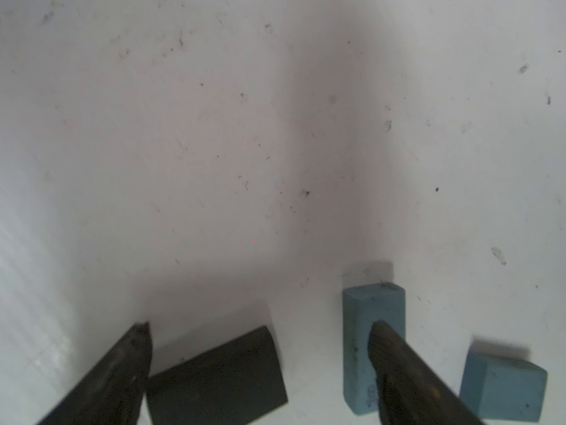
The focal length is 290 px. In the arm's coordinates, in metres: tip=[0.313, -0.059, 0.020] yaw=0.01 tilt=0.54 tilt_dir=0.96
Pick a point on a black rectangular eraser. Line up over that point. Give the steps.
Black rectangular eraser: pixel (217, 381)
Spot straight below the gripper: (245, 315)
Error right in the picture ≈ -0.012 m
Error up in the picture ≈ -0.015 m
Picture right, in the arm's axes = (cos(yaw), sin(yaw)) = (cos(0.01), sin(0.01)) = (1.000, 0.010)
Picture up, in the arm's axes = (-sin(yaw), cos(yaw)) = (-0.010, 1.000)
Move = error right · picture right + error up · picture up = -0.012 · (1.000, 0.010) + (-0.015) · (-0.010, 1.000) = (-0.012, -0.015) m
New position = tip + move = (0.313, -0.059) + (-0.012, -0.015) = (0.301, -0.074) m
Length of the move = √((-0.012)² + (-0.015)²) = 0.019 m
Lined up already (within 0.02 m)? 0.019 < 0.02, so yes
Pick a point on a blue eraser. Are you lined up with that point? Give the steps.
Blue eraser: pixel (372, 312)
Spot straight below the gripper: (245, 315)
Error right in the picture ≈ 0.049 m
Error up in the picture ≈ -0.001 m
Picture right, in the arm's axes = (cos(yaw), sin(yaw)) = (cos(0.01), sin(0.01)) = (1.000, 0.010)
Picture up, in the arm's axes = (-sin(yaw), cos(yaw)) = (-0.010, 1.000)
Move = error right · picture right + error up · picture up = 0.049 · (1.000, 0.010) + (-0.001) · (-0.010, 1.000) = (0.049, -0.001) m
New position = tip + move = (0.313, -0.059) + (0.049, -0.001) = (0.362, -0.060) m
Length of the move = √(0.049² + (-0.001)²) = 0.049 m
Lined up (within 0.02 m)? 0.049 ≥ 0.02, so no
